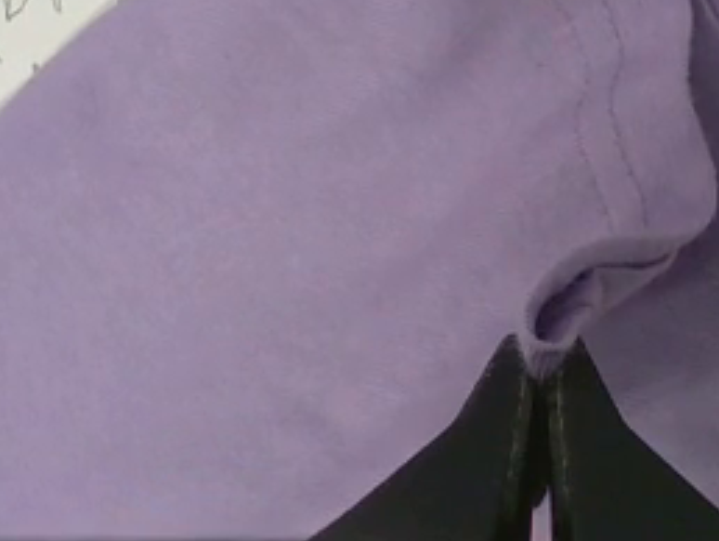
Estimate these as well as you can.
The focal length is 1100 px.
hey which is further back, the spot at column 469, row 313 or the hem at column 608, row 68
The more distant is the spot at column 469, row 313.

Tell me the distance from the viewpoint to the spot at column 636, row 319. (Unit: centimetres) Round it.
Somewhere near 17 cm.

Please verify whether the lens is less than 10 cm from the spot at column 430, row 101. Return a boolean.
False

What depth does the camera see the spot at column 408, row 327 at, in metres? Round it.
It's roughly 0.20 m from the lens.

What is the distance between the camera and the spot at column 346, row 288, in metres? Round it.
Its depth is about 0.20 m.

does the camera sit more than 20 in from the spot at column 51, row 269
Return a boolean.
False

